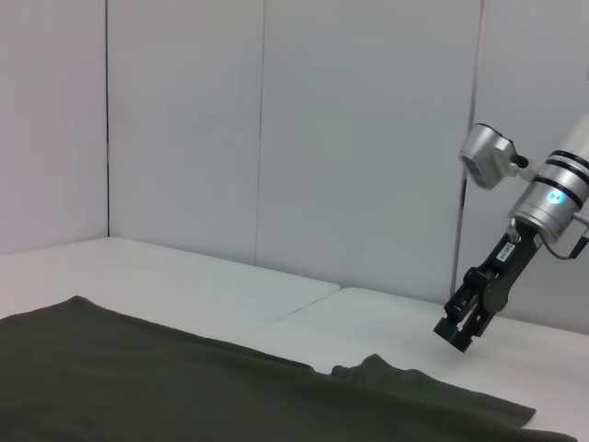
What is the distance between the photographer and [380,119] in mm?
913

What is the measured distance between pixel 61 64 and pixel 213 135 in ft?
1.055

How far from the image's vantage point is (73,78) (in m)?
1.117

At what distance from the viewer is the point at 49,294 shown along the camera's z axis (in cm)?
84.9

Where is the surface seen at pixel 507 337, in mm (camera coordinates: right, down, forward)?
(297, 153, 767)

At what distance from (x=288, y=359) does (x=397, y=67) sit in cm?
49.6

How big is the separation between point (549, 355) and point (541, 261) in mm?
163

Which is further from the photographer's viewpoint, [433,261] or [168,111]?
[168,111]

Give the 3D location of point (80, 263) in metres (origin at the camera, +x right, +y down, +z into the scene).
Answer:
(-0.377, 0.071, 1.026)

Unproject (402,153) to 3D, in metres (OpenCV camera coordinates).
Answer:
(0.184, -0.115, 0.903)

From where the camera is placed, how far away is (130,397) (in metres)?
0.542

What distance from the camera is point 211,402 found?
53.7cm

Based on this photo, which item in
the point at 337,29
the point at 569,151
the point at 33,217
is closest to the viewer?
the point at 569,151

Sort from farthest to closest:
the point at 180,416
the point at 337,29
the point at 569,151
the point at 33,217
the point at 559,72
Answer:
the point at 33,217
the point at 337,29
the point at 559,72
the point at 569,151
the point at 180,416

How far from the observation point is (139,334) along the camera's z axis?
697mm

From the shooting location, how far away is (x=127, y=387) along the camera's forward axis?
561 millimetres

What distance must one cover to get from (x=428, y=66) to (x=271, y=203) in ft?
1.202

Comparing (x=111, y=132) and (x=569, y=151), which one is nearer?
(x=569, y=151)

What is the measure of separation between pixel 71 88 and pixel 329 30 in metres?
0.531

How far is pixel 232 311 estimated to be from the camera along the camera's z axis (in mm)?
817

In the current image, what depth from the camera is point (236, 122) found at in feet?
3.461

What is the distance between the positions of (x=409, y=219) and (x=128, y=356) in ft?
1.625
